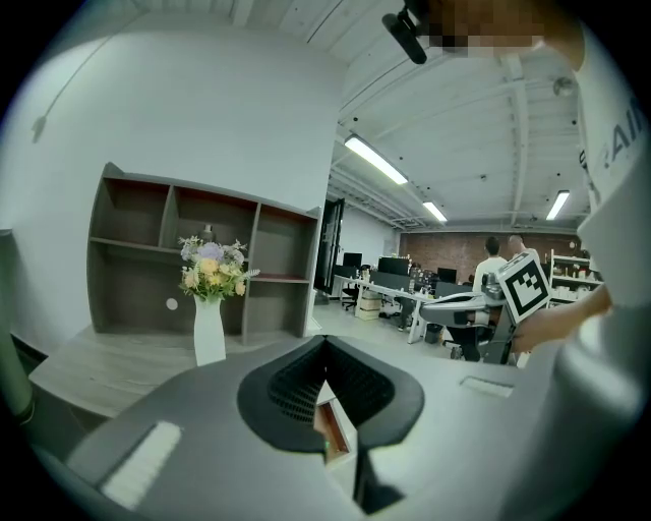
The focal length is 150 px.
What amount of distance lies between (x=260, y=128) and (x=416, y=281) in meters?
2.599

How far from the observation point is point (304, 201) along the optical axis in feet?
2.368

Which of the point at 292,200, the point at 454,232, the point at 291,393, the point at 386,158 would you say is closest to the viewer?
the point at 291,393

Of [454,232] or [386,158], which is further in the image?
[454,232]

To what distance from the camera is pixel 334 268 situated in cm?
334.7

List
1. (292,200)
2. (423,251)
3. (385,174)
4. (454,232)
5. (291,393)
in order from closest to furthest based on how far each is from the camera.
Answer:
(291,393)
(292,200)
(385,174)
(454,232)
(423,251)

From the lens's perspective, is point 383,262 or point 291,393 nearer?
point 291,393

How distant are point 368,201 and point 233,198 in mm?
3633

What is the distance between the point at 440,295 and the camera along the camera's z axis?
1.693 metres

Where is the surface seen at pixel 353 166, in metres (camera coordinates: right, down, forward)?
(0.519, -1.618, 2.378)

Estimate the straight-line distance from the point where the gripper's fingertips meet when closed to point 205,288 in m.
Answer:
0.354

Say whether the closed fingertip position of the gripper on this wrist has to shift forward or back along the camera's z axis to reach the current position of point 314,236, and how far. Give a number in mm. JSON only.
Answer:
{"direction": "forward", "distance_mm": 532}

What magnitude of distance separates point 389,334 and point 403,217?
3.228 meters

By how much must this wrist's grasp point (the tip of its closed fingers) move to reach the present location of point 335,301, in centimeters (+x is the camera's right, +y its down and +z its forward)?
(29.8, 102.8, 377.1)

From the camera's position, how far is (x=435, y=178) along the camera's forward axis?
85.35 inches

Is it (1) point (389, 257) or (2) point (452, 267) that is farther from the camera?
(2) point (452, 267)

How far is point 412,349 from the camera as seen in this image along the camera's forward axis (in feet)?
5.758

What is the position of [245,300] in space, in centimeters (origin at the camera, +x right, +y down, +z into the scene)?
(-27.1, 14.2, 49.3)

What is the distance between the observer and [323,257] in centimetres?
362.3

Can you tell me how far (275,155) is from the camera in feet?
2.009

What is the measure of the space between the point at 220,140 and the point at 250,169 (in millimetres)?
190

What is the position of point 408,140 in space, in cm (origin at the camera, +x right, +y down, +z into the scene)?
(112.2, -157.6, 156.7)

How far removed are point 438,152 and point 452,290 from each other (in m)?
1.897

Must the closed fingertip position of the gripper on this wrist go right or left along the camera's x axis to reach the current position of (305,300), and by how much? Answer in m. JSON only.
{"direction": "left", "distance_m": 0.084}

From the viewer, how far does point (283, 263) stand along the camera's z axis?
679 millimetres

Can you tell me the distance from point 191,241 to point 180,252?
0.596 ft

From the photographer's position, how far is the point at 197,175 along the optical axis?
453 mm
